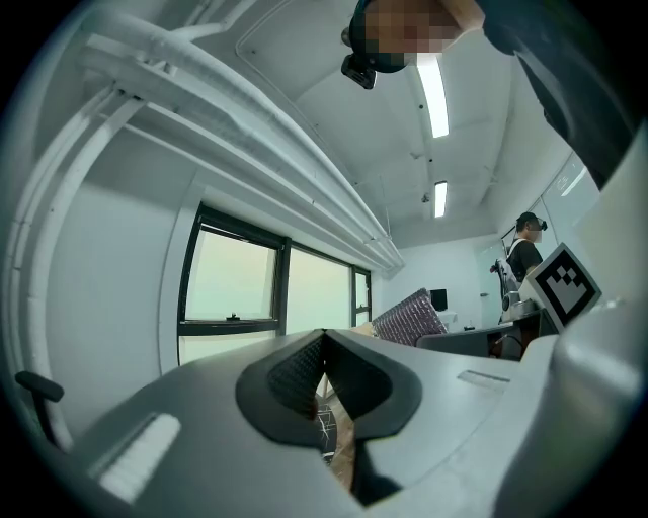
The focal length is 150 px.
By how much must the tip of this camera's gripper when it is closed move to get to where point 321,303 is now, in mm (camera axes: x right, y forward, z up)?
(-37, 1968, -614)

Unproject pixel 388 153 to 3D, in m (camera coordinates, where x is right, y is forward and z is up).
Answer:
(1.041, 2.082, 1.647)

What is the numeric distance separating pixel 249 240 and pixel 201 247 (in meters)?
0.403

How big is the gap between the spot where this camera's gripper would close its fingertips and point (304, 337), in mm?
26

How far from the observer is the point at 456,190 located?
2734 millimetres

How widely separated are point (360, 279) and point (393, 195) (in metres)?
2.009

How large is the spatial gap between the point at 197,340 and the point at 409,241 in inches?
186.21

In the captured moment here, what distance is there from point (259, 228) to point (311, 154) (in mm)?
850

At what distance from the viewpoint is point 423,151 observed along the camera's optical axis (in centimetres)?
189.5

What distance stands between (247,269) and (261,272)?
154 millimetres

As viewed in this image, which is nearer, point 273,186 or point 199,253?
point 199,253

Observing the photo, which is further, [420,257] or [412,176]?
[420,257]

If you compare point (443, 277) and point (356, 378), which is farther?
point (443, 277)

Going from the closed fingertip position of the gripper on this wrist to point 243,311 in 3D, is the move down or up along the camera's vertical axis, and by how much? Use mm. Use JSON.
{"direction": "down", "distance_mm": 439}

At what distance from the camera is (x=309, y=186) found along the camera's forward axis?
3.730 feet

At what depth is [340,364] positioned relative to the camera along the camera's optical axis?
0.085 meters

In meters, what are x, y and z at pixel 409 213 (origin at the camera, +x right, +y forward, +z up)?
(2.330, 3.753, 1.127)

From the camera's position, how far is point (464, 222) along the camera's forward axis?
3.306 metres

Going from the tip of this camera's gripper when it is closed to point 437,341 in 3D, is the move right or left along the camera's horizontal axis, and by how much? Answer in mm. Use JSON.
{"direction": "right", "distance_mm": 104}

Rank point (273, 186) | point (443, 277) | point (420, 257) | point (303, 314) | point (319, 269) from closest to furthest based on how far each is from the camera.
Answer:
point (273, 186), point (303, 314), point (319, 269), point (443, 277), point (420, 257)

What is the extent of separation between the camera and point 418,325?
0.151 m

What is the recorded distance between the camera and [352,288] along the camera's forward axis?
9.302 feet

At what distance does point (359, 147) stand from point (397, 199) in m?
1.696

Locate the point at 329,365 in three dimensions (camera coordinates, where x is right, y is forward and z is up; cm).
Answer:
(0.4, 9.7, -8.0)

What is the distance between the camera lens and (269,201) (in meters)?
1.188

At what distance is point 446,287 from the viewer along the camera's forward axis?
319.9 cm

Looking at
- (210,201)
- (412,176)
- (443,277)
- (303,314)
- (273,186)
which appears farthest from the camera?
(443,277)
